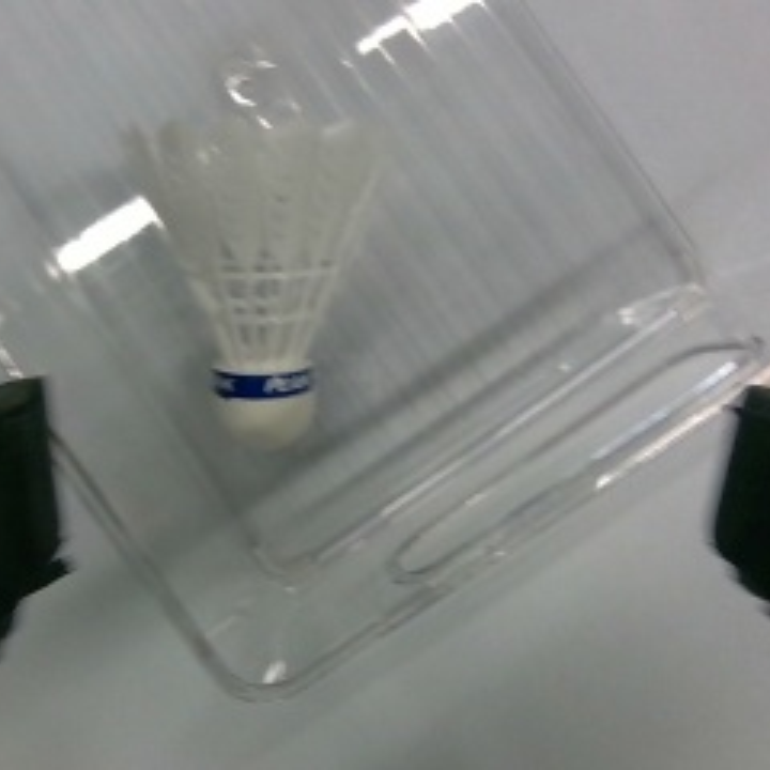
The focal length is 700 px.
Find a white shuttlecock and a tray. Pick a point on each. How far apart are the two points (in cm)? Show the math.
White shuttlecock: at (258, 187), depth ~ 17.9 cm
Tray: at (659, 197), depth ~ 19.8 cm
Offset in the image plane ~ 11.3 cm
Depth offset = 19.8 - 17.9 = 1.9 cm
Straight-line distance = sqrt(offset in the image plane**2 + depth offset**2) = sqrt(11.3**2 + 1.9**2) = 11.5 cm
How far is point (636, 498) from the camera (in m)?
0.199
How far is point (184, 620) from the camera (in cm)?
20.0
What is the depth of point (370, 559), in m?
0.199
